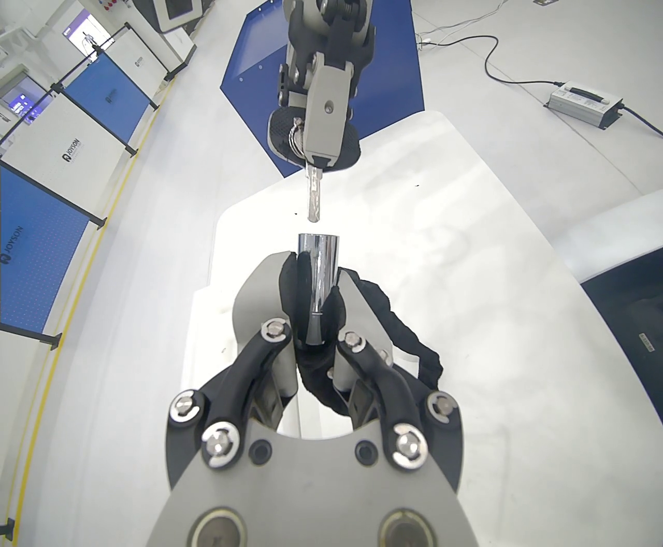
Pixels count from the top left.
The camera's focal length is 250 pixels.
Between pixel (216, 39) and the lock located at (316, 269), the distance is 7214 mm.
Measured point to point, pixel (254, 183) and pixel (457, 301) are 1768 mm apart.
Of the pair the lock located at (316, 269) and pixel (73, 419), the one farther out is pixel (73, 419).
